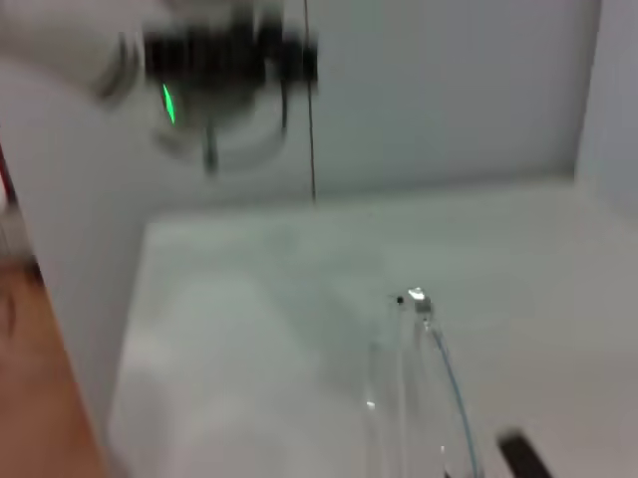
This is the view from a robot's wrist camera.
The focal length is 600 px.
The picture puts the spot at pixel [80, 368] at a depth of 84.8 centimeters.
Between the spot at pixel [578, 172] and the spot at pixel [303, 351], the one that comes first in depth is the spot at pixel [303, 351].
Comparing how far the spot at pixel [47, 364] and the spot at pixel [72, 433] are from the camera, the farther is the spot at pixel [47, 364].
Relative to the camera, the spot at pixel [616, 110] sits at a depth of 74.4 centimeters.
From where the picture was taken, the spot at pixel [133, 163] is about 73.3 centimeters away.
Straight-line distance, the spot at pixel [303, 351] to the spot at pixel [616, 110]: 49.8 centimeters.
